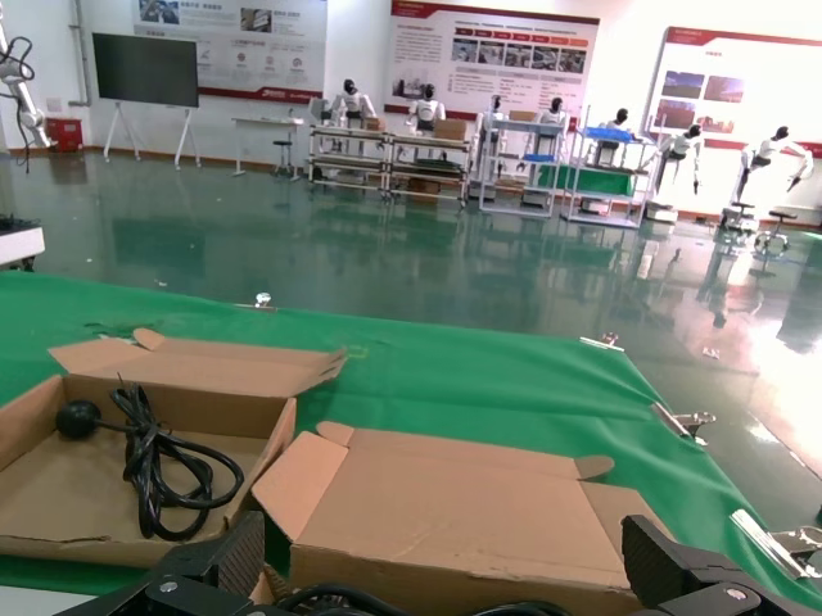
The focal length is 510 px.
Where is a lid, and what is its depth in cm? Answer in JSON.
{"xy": [195, 365], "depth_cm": 62.7}
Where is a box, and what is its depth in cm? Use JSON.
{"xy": [224, 397], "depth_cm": 51.2}
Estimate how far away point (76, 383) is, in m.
0.508
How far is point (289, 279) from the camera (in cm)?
355.6
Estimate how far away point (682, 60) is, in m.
6.158
